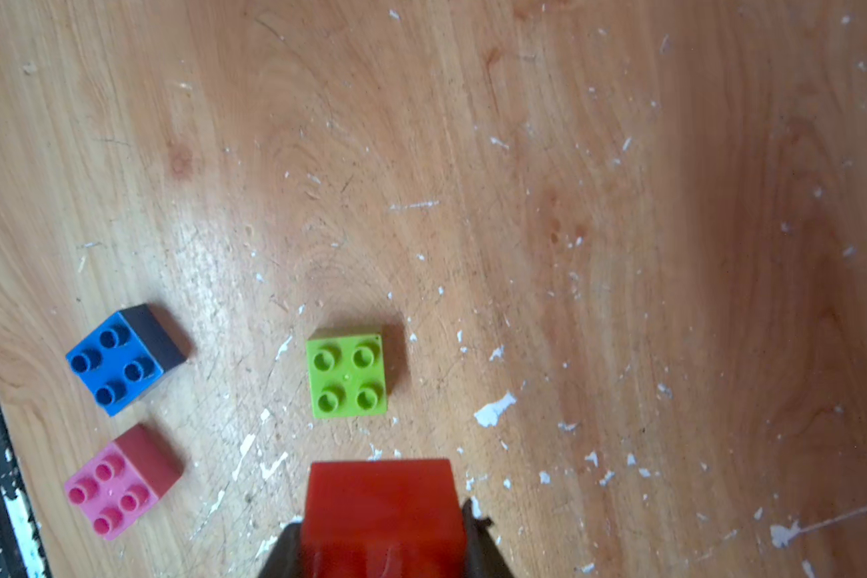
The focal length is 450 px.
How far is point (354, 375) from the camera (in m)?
0.19
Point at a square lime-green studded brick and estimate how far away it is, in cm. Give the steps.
Pixel: (346, 359)
Edges: (343, 335), (350, 416)
Size in the image = √((350 - 343)² + (416 - 335)²) = 81 px
Actual size ≈ 3.2 cm
Distance from the camera = focal length × actual size / size in the image = 450 × 3.2 / 81 = 17.8 cm
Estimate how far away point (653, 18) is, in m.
0.19
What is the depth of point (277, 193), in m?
0.20
